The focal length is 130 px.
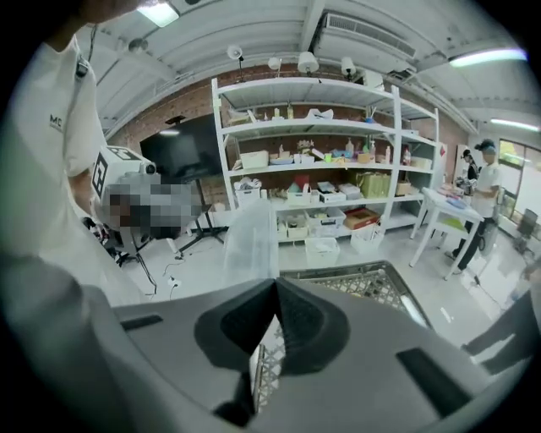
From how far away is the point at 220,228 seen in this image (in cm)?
213.6

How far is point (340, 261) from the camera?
1.324 metres

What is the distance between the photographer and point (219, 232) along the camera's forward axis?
208.7 centimetres

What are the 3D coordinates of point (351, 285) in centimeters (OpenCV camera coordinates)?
(30.8, 28.8, 43.1)

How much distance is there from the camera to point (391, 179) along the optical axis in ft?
3.995

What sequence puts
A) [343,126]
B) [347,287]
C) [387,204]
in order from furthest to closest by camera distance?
[387,204] → [343,126] → [347,287]

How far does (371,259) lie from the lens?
1.268 m

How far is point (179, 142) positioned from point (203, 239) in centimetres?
148.3

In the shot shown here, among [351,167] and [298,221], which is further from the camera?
[298,221]

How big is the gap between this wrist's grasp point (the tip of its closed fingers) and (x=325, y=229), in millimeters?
1408

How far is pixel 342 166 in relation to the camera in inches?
45.71

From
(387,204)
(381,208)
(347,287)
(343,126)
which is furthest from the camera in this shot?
(381,208)

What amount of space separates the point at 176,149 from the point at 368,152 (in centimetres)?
237.8

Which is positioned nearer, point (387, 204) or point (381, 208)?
point (387, 204)

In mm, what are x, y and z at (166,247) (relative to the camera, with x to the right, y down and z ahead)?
(-1883, 576, 1776)

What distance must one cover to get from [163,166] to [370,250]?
2885mm

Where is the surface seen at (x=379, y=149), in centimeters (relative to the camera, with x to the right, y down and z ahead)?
(168.7, -104.3, 157.1)

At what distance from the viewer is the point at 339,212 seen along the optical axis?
4.616 ft

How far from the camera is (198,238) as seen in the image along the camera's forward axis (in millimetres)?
1830

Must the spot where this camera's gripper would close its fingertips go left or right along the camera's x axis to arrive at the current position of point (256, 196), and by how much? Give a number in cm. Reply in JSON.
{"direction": "left", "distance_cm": 18.0}

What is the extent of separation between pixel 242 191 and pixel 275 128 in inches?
28.46

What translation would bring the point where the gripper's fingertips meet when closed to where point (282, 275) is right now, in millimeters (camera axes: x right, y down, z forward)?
(40, 208, 405)

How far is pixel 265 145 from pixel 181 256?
2.020m

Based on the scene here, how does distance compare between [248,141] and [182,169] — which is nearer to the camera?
[182,169]

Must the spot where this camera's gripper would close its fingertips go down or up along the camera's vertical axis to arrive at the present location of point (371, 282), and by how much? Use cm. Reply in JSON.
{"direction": "down", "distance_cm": 23.2}

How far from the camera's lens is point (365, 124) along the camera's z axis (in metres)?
0.975

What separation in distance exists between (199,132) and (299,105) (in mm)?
1325
